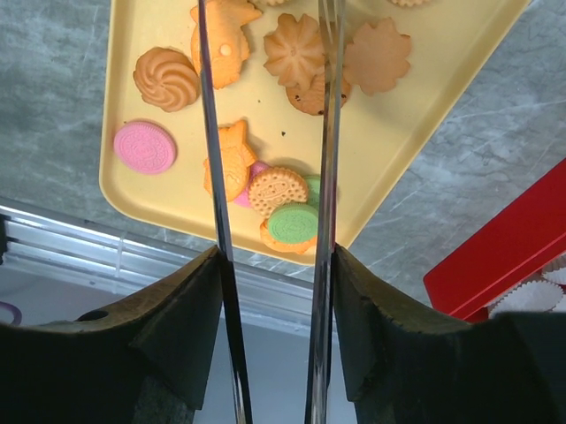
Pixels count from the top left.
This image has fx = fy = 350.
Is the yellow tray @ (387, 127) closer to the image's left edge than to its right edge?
no

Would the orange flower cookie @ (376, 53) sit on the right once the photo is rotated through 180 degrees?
no

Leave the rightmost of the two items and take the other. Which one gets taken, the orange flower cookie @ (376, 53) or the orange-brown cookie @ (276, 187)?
the orange-brown cookie

